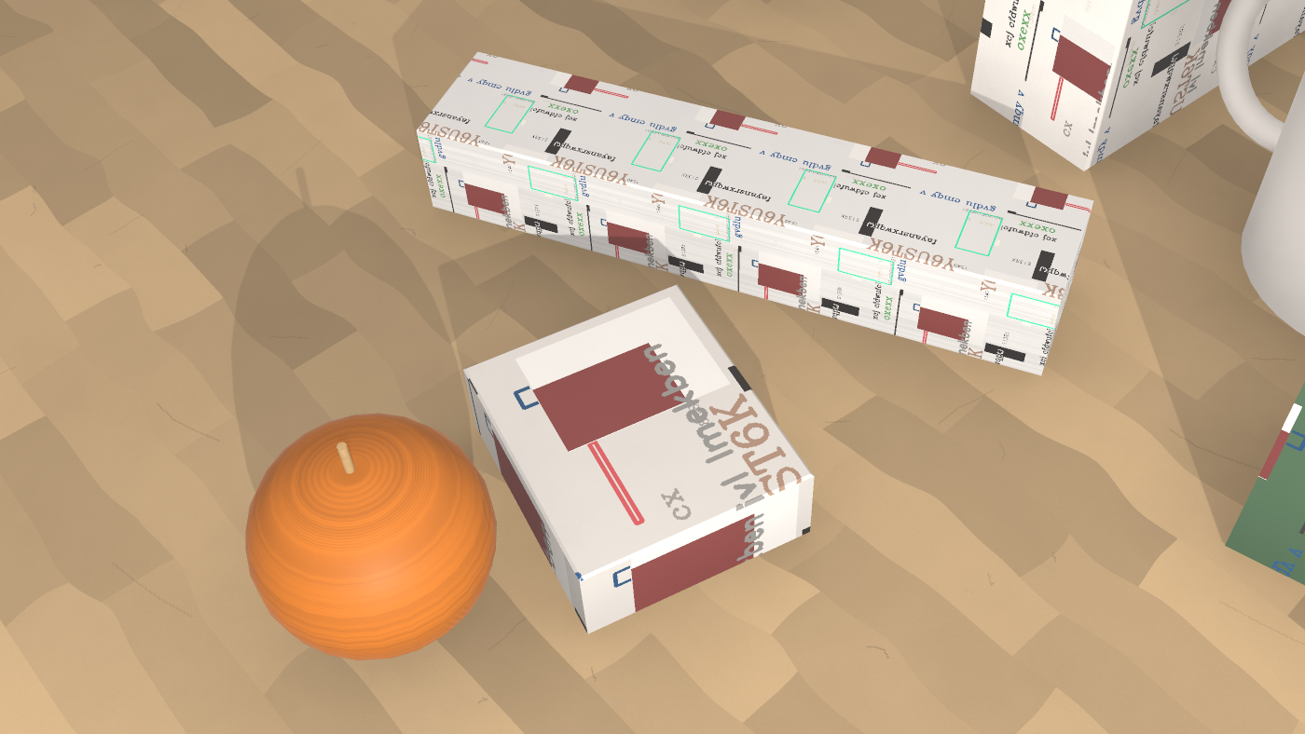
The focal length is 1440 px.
the box located at (760,208) depth (from camera) - 45.7cm
dist the point at (1214,487) to the box located at (760,208) - 16.1cm
closer to camera (the point at (1245,543) vs the point at (966,154)) - The point at (1245,543)
closer one (the point at (1214,487), the point at (441,549)) - The point at (441,549)
distance camera to the point at (191,418) - 46.0cm
farther from camera (the point at (311,210) vs the point at (901,452)) - The point at (311,210)
